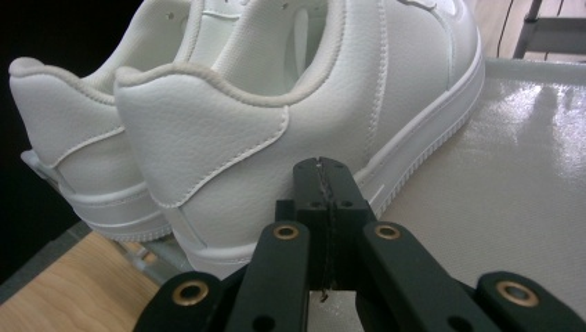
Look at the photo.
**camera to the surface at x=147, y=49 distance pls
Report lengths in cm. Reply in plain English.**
Maybe 18.7 cm.

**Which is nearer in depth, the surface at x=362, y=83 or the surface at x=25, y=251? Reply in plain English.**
The surface at x=362, y=83 is closer to the camera.

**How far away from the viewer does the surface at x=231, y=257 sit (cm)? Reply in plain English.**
The depth is 10.4 cm.

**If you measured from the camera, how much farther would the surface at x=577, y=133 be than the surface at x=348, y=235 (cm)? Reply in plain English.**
I'd say 10.0 cm.

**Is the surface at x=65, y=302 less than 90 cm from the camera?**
yes

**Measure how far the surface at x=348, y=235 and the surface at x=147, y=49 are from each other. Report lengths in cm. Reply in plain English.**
Best guess: 17.7 cm.

